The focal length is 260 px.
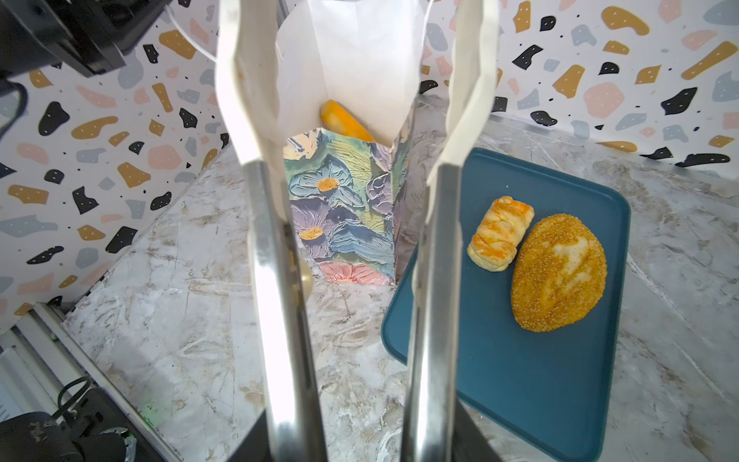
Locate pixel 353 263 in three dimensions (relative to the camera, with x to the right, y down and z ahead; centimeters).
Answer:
(-1.5, 4.5, 35.9)

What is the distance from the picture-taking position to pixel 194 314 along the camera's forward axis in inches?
16.36

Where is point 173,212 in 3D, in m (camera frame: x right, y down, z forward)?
(-0.378, -0.030, 0.515)

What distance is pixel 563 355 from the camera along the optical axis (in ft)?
1.09

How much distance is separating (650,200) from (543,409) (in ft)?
1.21

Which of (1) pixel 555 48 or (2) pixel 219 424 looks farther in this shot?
(1) pixel 555 48

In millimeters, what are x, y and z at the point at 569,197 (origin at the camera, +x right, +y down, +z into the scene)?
(343, -49, 431)

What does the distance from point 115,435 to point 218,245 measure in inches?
10.40

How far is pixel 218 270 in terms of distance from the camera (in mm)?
447

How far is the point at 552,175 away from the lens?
0.45 metres

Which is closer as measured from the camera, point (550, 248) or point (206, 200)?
point (550, 248)

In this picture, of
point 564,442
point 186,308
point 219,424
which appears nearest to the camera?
point 564,442

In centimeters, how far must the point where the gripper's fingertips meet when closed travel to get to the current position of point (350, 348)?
29.4

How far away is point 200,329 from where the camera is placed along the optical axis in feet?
1.32

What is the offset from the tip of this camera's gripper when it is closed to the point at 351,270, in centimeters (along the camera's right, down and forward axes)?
(-1.7, 0.5, 28.1)

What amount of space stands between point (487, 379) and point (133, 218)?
69.9 cm

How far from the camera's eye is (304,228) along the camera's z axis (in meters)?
0.27

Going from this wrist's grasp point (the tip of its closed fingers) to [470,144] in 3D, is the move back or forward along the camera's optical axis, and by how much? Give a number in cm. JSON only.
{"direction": "back", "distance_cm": 2.9}

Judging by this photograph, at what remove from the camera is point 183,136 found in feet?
1.85

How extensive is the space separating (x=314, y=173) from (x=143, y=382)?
0.41 meters

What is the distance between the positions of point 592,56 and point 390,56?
1.206 feet

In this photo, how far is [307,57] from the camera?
29.7cm

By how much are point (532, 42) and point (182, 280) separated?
0.71 metres

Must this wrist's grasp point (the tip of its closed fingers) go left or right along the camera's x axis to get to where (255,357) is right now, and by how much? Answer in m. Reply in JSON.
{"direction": "left", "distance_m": 0.157}

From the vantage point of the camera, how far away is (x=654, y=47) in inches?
14.76

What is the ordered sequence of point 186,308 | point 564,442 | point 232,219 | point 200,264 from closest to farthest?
1. point 564,442
2. point 186,308
3. point 200,264
4. point 232,219
